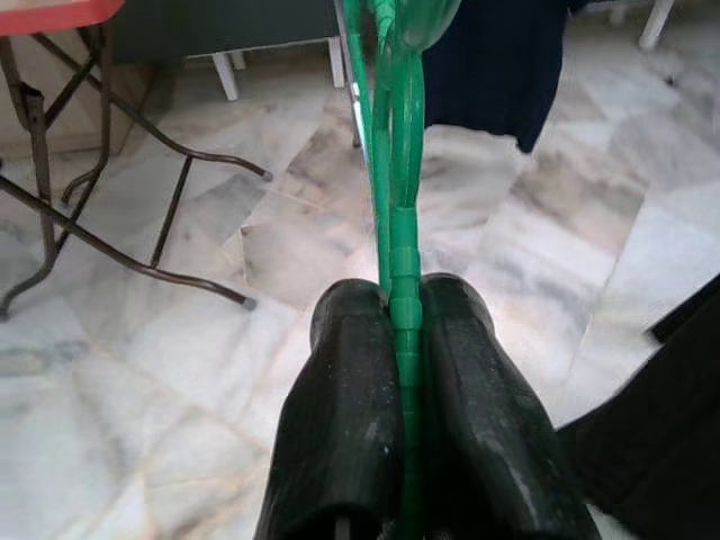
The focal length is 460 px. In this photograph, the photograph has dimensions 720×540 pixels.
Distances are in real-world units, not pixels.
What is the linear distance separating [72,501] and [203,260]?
54.0cm

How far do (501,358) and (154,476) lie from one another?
90.1 centimetres

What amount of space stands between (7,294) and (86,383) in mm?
278

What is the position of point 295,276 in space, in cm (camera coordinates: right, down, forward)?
(-16.0, 0.7, 104.6)

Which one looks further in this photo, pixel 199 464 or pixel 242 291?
pixel 242 291

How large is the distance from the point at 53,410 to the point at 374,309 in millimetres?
1048

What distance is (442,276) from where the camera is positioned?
3.48 inches

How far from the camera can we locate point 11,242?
118.7cm

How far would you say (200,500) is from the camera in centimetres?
77.2

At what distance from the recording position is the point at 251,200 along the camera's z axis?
1228 millimetres

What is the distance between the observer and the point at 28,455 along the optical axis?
2.752ft

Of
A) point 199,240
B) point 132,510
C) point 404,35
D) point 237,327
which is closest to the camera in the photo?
point 404,35

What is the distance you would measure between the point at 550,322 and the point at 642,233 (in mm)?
351

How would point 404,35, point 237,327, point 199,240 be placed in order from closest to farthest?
point 404,35 → point 237,327 → point 199,240

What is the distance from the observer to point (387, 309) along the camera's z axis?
0.082 metres

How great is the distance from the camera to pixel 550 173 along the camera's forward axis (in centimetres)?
120.1

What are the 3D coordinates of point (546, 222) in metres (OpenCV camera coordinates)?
(0.435, -0.123, 1.091)

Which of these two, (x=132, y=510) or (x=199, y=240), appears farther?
(x=199, y=240)

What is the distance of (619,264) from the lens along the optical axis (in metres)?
0.998

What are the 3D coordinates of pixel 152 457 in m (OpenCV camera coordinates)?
(-0.385, 0.333, 0.821)

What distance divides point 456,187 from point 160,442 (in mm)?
893

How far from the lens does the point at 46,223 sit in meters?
0.847

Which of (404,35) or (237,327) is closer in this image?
(404,35)
